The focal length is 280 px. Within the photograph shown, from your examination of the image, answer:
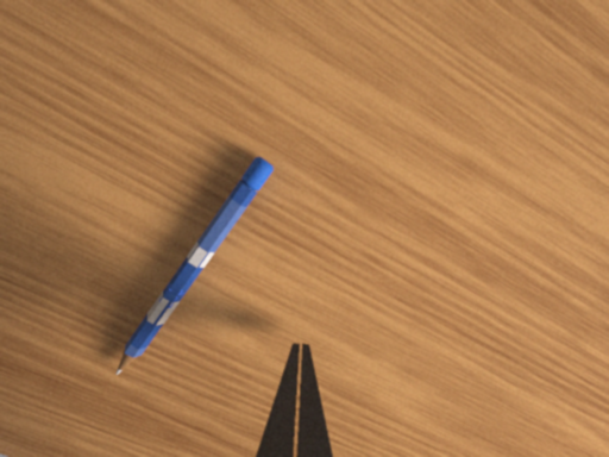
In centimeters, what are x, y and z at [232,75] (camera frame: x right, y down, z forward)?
(-2.4, -5.1, 9.4)

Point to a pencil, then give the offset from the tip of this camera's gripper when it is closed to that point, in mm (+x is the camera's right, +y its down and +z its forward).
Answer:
(196, 258), offset (-37, -36, -10)

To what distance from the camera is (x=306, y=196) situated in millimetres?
105

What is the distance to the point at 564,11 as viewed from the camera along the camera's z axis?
0.304ft

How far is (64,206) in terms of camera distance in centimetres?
10.3

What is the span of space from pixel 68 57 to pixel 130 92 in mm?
21

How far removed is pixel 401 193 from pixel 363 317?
5.3 cm

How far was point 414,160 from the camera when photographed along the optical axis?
0.337 ft

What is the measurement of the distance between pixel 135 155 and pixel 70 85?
0.03 metres

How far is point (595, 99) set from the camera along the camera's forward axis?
0.10 metres

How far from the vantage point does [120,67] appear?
0.09 m

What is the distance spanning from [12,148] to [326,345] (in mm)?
136

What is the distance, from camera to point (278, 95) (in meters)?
0.10

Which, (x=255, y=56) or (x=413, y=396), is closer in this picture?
(x=255, y=56)

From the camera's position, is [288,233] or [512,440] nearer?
[288,233]

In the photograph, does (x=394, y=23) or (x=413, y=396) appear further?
(x=413, y=396)

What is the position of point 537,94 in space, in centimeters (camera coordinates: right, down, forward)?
(8.1, -4.7, 9.9)

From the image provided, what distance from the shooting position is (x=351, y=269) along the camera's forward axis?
11.2 centimetres
